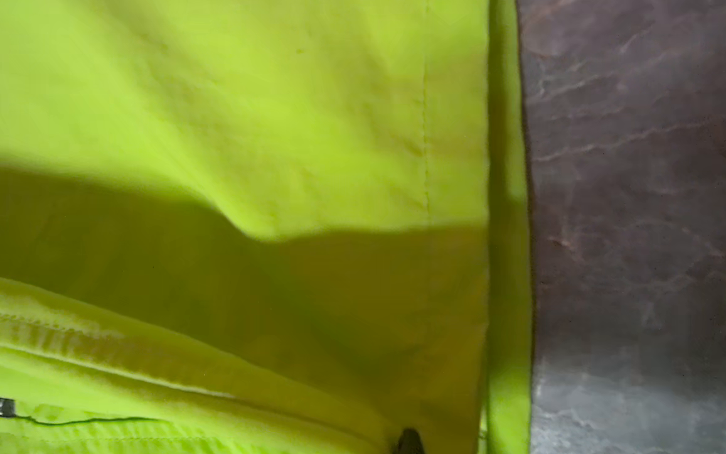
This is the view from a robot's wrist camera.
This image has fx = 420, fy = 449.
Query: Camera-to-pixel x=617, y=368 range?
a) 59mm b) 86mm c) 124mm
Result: c
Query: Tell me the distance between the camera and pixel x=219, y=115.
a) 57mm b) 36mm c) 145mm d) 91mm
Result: c
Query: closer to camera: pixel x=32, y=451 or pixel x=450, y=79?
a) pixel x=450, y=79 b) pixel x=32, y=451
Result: a
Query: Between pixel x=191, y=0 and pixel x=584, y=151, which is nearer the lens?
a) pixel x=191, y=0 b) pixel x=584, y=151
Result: b
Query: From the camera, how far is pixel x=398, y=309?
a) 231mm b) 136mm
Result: b
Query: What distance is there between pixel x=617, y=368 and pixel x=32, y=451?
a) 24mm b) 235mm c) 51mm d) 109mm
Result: b
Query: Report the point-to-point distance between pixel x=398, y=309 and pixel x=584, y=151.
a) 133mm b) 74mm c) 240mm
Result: b
